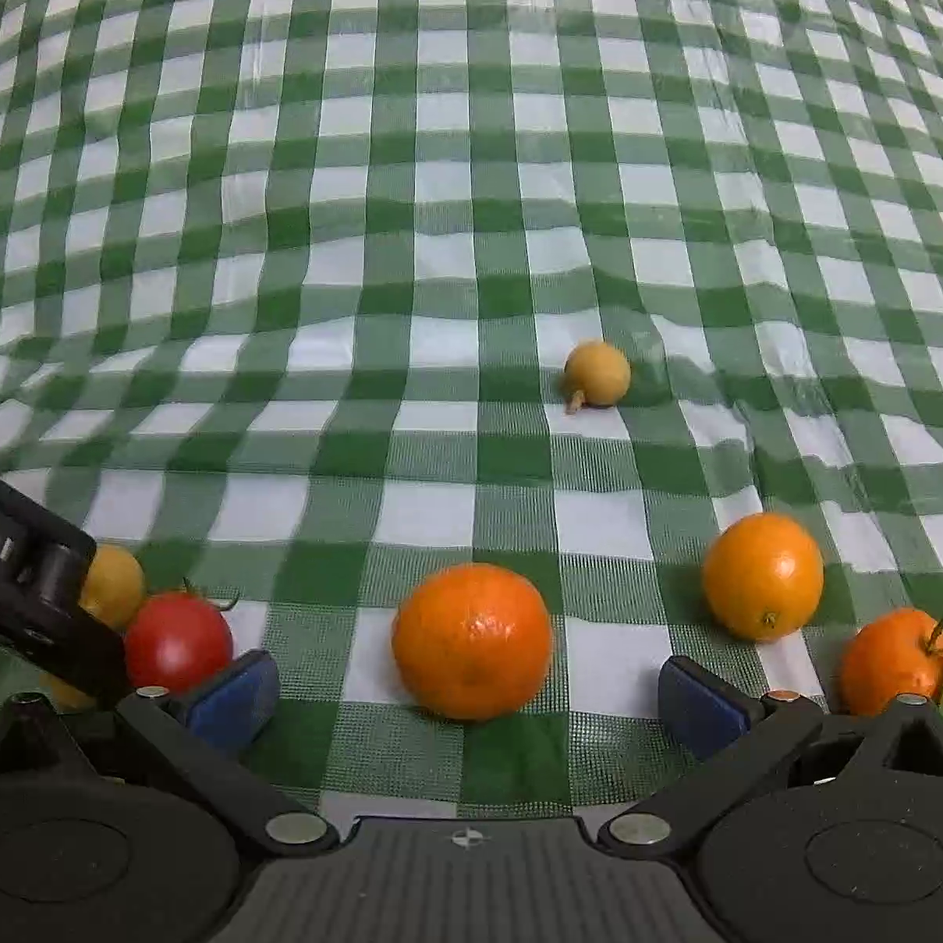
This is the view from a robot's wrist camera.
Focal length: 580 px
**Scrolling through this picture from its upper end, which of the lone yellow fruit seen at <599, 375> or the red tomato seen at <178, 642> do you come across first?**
the lone yellow fruit

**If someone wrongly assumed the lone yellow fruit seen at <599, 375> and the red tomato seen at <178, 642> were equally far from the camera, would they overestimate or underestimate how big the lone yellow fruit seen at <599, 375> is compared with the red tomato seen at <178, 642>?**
underestimate

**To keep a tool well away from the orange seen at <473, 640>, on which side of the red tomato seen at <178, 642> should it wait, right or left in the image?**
left

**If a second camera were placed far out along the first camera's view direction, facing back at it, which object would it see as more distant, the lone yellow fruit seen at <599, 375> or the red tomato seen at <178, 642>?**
the red tomato

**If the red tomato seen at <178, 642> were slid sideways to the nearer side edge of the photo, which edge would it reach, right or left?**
left

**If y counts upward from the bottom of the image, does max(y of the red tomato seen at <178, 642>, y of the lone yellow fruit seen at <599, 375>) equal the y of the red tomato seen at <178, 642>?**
no

